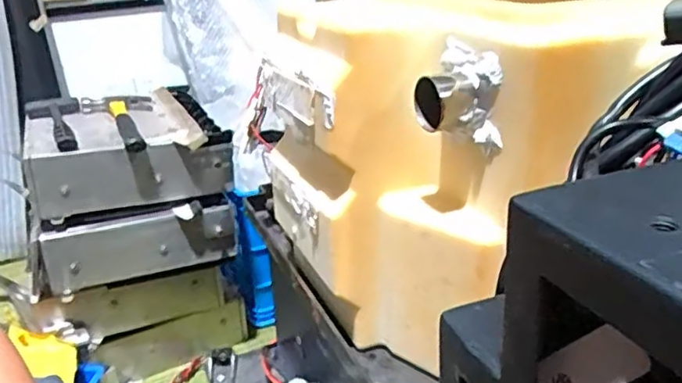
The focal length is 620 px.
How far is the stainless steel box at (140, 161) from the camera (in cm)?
89.6
